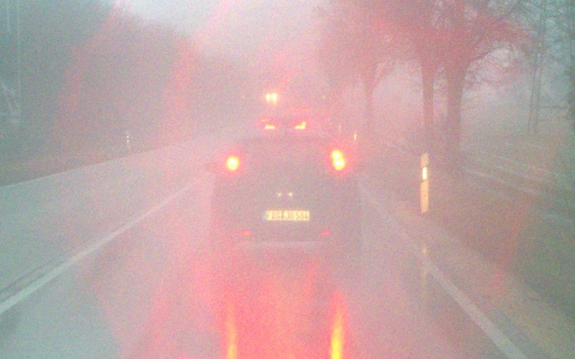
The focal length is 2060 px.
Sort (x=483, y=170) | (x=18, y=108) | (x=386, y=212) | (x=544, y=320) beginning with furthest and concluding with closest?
1. (x=18, y=108)
2. (x=483, y=170)
3. (x=386, y=212)
4. (x=544, y=320)

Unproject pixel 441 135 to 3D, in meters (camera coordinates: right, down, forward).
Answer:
(2.54, -0.71, 33.89)

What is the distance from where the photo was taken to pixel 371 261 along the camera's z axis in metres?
21.3

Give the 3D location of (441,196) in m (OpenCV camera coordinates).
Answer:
(2.55, 0.28, 33.89)

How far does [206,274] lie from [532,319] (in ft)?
18.4

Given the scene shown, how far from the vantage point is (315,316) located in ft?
70.3

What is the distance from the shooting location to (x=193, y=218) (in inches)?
843

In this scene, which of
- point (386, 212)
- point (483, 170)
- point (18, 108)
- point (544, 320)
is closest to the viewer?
point (544, 320)

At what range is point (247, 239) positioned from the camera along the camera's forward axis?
21451 millimetres

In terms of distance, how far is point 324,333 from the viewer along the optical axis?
843 inches

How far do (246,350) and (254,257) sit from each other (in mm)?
965

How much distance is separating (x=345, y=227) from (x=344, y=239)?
0.13 meters

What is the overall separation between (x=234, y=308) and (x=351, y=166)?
191cm

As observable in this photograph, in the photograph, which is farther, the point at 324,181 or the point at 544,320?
the point at 324,181

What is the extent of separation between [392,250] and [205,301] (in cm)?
201

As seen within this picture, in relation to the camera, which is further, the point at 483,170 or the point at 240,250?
the point at 483,170

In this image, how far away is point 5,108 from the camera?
5953 centimetres

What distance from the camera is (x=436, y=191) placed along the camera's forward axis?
33903 mm

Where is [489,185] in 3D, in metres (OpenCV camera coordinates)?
(3.34, 0.09, 33.95)

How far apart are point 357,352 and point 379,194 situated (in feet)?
5.37

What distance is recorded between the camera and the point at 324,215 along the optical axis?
70.2ft

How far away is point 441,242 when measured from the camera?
111 feet

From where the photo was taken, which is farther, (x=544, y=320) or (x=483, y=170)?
(x=483, y=170)
